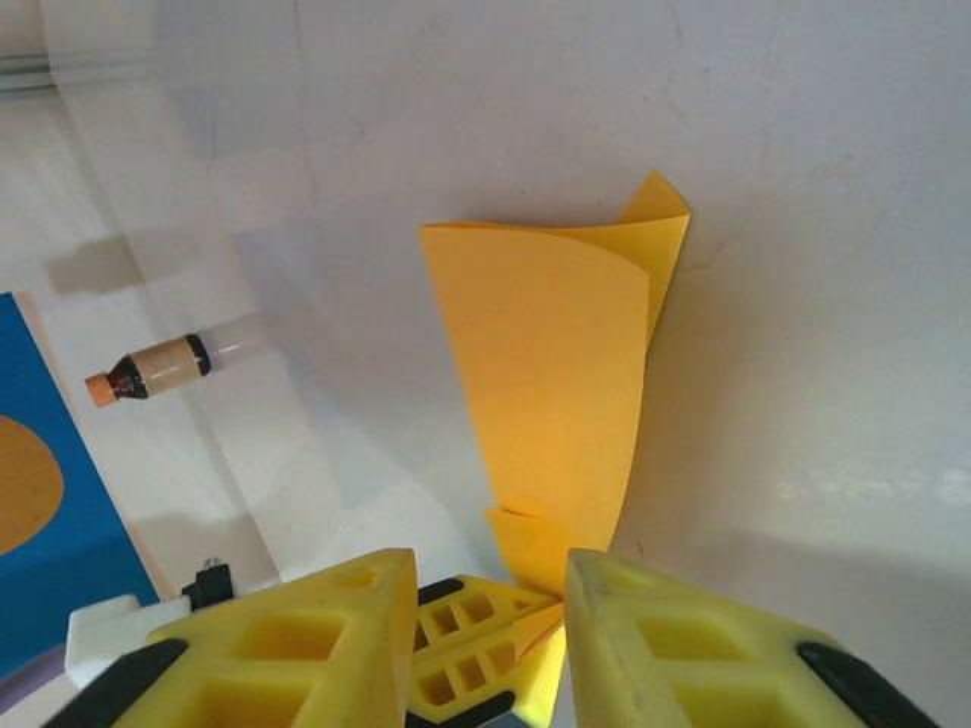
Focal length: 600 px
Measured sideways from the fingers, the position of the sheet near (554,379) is 1.8 centimeters to the right.
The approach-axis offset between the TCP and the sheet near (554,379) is 8.0 centimeters.
